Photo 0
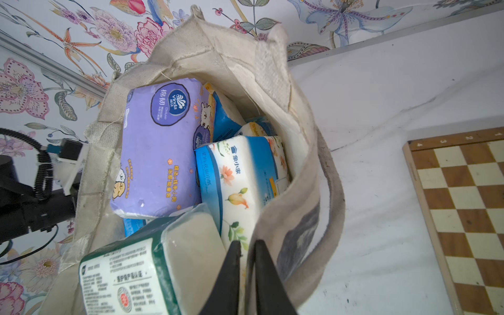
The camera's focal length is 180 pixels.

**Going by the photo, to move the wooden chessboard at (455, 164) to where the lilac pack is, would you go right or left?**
left

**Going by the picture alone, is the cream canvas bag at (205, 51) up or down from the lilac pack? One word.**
up

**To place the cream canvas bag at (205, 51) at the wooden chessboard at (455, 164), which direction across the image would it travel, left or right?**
right

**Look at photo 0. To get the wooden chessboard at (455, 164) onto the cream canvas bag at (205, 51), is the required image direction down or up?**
up

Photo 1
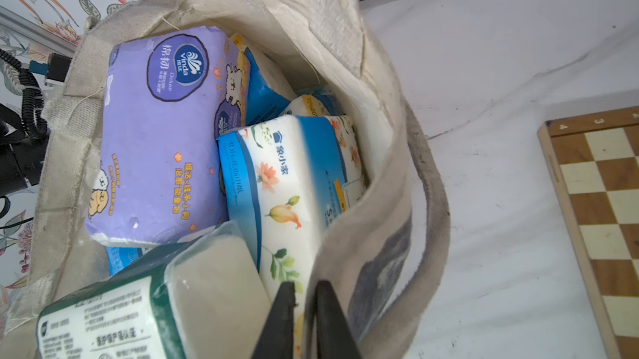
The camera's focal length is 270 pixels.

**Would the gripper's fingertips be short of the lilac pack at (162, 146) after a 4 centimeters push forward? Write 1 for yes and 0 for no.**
1

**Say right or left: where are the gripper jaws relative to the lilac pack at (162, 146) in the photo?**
right

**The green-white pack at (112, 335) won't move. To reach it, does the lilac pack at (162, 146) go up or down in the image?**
down

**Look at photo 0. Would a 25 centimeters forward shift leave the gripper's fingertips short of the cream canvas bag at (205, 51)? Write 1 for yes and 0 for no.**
0

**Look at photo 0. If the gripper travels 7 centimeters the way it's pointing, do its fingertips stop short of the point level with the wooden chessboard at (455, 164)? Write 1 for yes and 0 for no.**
1

